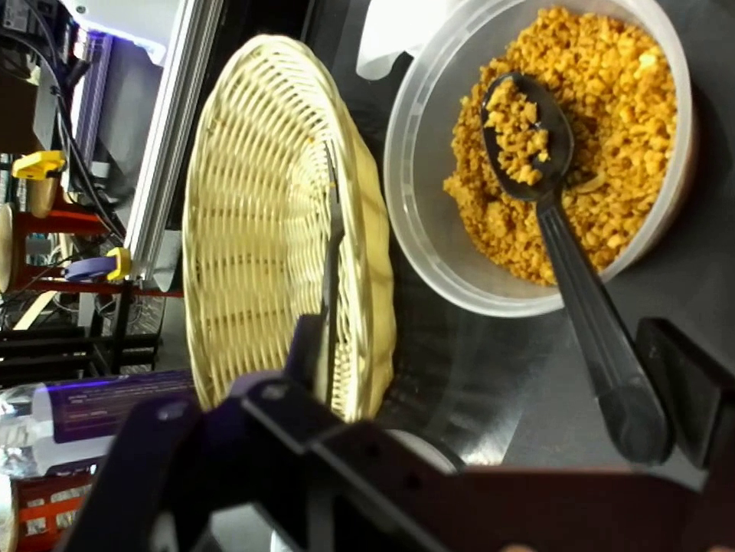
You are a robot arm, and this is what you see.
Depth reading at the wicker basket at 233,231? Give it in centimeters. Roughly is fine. Roughly 35 centimeters.
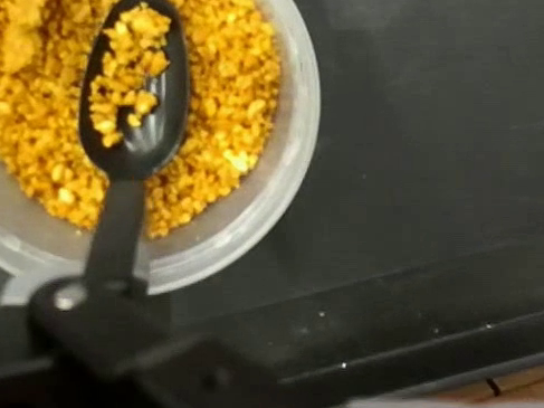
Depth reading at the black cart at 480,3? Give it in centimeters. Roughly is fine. Roughly 29 centimeters.
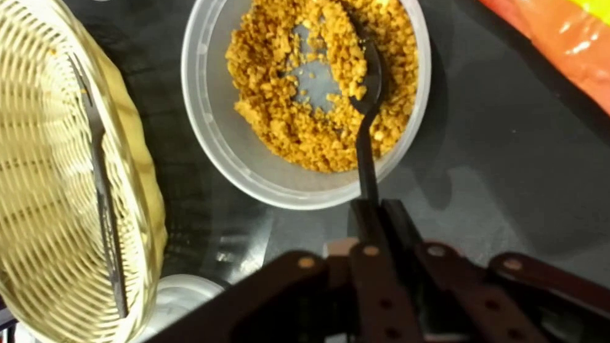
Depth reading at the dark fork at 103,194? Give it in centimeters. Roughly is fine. Roughly 28 centimeters.
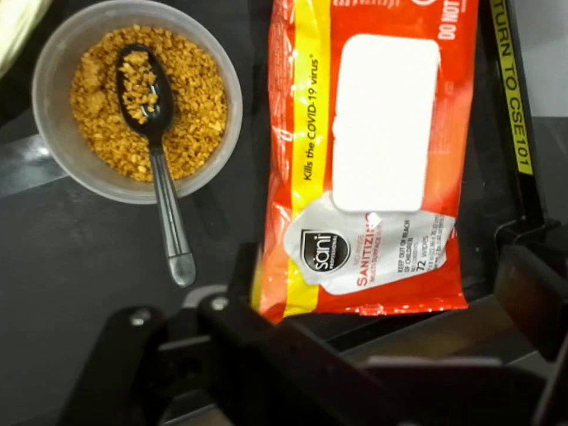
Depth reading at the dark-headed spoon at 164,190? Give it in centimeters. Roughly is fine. Roughly 28 centimeters.
